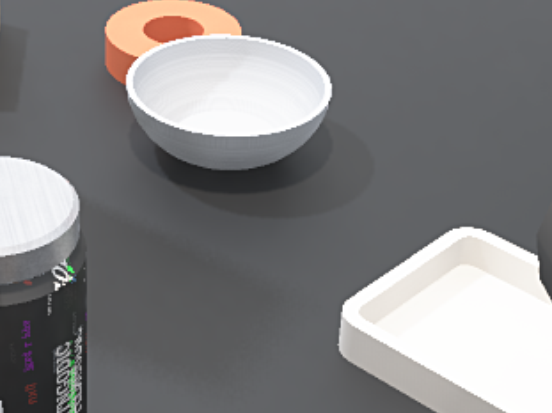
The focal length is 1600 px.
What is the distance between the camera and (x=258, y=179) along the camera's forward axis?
2.472 feet

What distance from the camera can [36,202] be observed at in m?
0.527

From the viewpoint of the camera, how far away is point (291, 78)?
2.593ft

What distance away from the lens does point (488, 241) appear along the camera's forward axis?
0.691 meters

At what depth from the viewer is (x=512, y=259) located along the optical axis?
2.251 feet

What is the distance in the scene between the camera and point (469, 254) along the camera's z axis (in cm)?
69.9

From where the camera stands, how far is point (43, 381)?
0.538 metres
